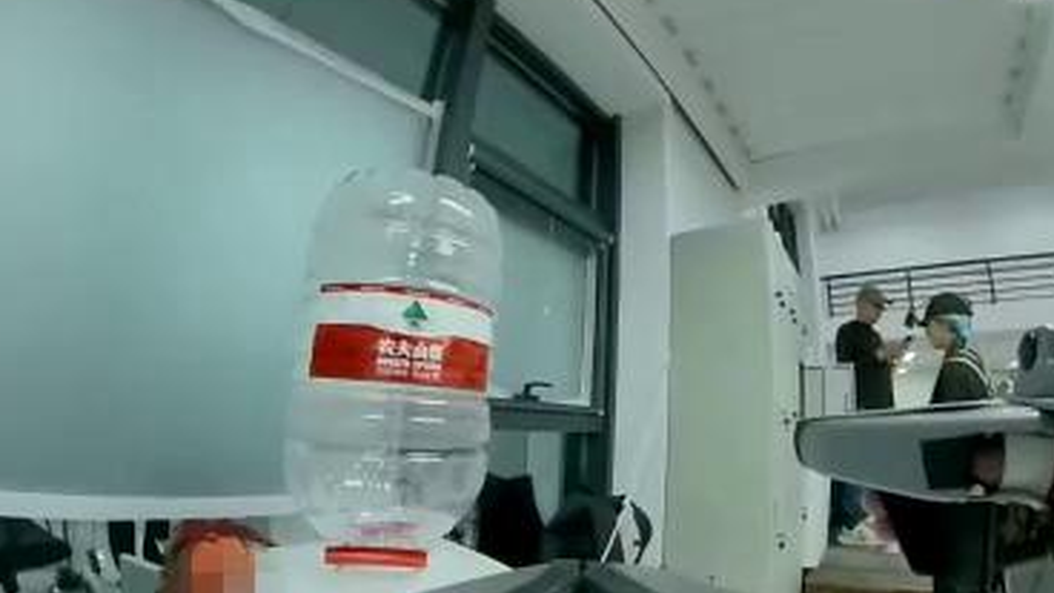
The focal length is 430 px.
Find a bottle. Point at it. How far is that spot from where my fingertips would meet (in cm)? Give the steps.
Where the fingertips would meet: at (602, 557), depth ~ 11.0 cm
Bottle: at (405, 264), depth ~ 41.7 cm
Forward = object depth - fingertip depth = 41.7 - 11.0 = 30.7 cm
Right of the fingertips ~ -17.8 cm
Down from the fingertips ~ -14.9 cm
Total distance = sqrt(forward**2 + right**2 + down**2) = sqrt(30.7**2 + (-17.8)**2 + (-14.9)**2) = 38.5 cm
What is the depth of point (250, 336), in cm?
84.1
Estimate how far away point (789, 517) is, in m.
1.555
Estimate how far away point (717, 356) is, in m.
1.572
